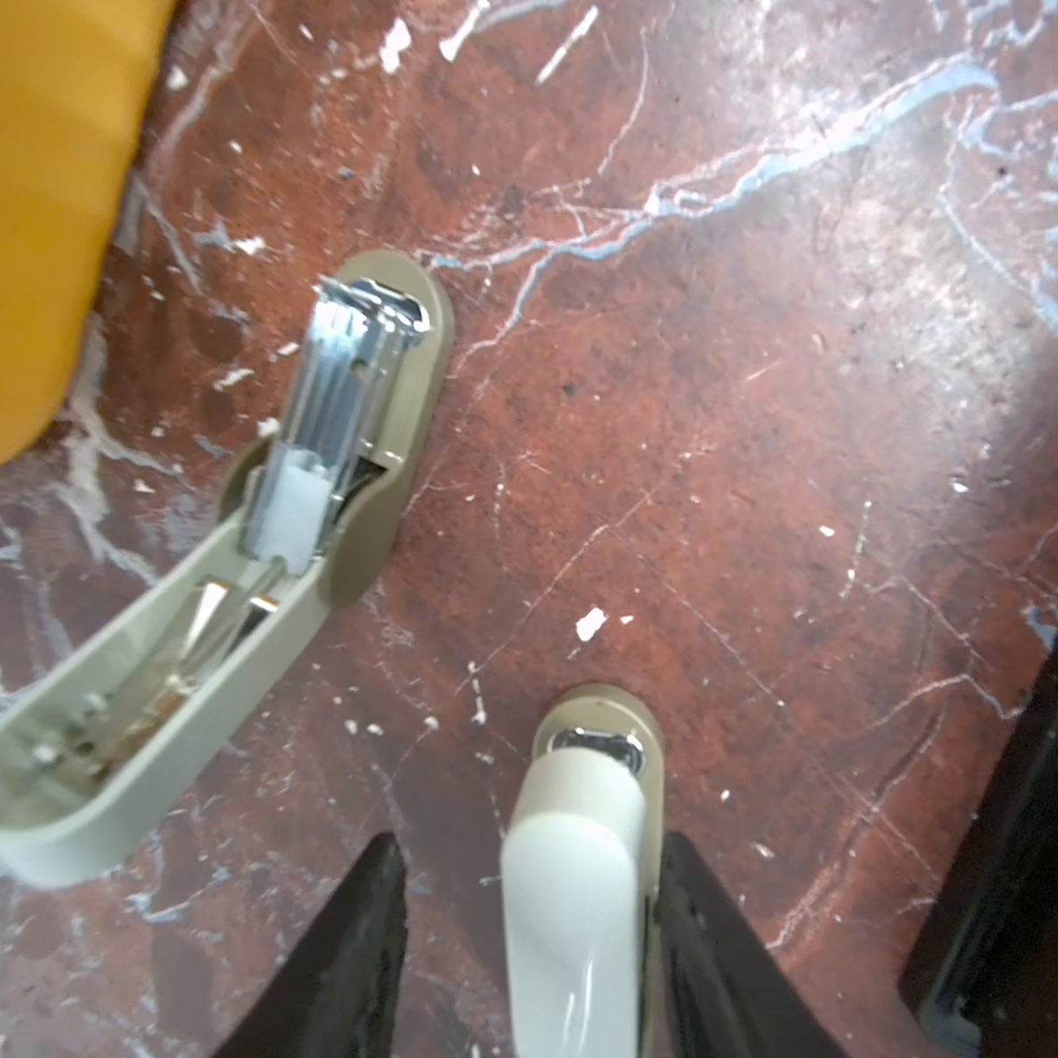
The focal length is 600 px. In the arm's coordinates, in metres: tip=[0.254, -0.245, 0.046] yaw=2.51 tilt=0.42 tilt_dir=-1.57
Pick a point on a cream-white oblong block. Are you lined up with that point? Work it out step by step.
Cream-white oblong block: pixel (580, 871)
Where the gripper would land: (571, 747)
Offset right in the image: about 0.009 m
Offset up in the image: about 0.006 m (measured parallel to the ground, though from here the point appears below the landing spot)
Image right, in the arm's axes = (cos(yaw), sin(yaw)) = (cos(2.51), sin(2.51)) = (-0.807, 0.590)
Image up, in the arm's axes = (-sin(yaw), cos(yaw)) = (-0.590, -0.807)
Move = offset right * image right + offset up * image up = 0.009 * (-0.807, 0.590) + 0.006 * (-0.590, -0.807) = (-0.011, 0.000) m
New position = tip + move = (0.254, -0.245) + (-0.011, 0.000) = (0.243, -0.245) m
Length of the move = sqrt((-0.011)^2 + 0.000^2) = 0.011 m
Lined up (within 0.02 m)? 0.011 < 0.02, so yes
